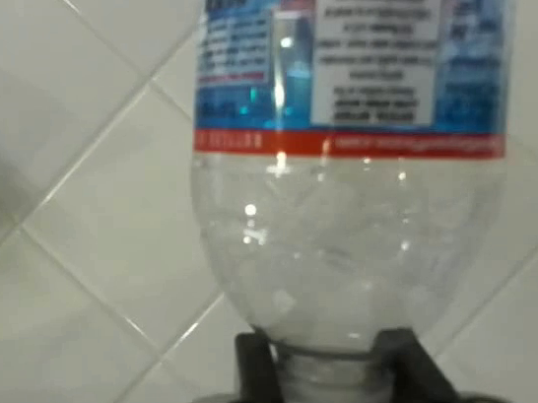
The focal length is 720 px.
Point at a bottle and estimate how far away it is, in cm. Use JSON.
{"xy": [356, 21], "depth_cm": 12.7}
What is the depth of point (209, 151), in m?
0.147
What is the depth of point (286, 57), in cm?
13.2
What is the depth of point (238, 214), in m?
0.145
